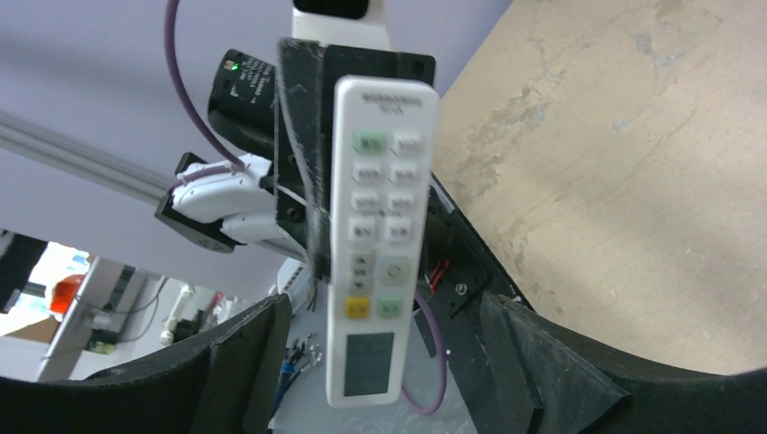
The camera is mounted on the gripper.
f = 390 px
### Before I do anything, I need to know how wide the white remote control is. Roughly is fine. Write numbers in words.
Thirty-six millimetres.

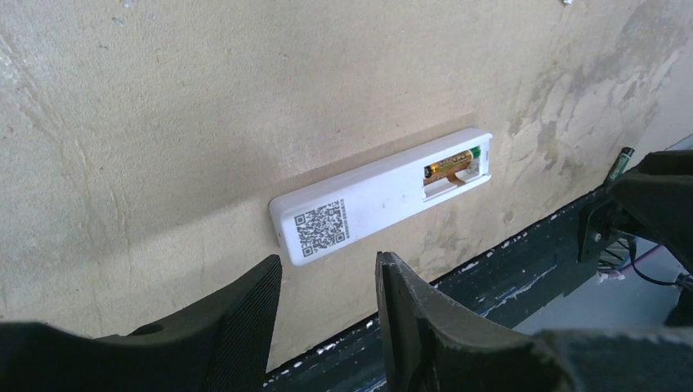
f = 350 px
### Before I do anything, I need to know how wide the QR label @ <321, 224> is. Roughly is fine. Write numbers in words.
Twenty-seven millimetres.

